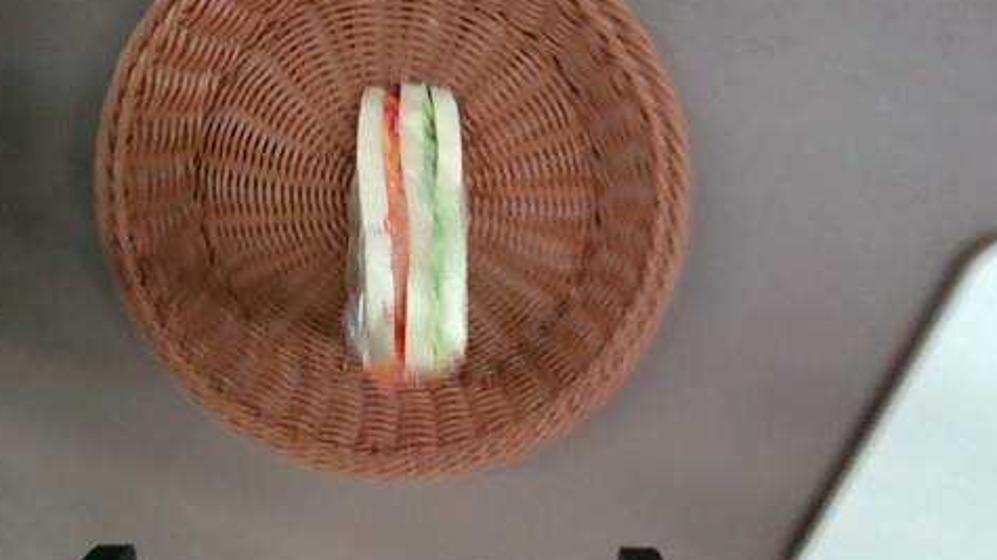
### Find the basket. Give the pixel, then the depth in centimeters. If it isn't there, say 'missing'.
(584, 57), 40 centimetres

### Give the pixel coordinates of a sandwich. If it isn't there, say 'missing'.
(408, 256)

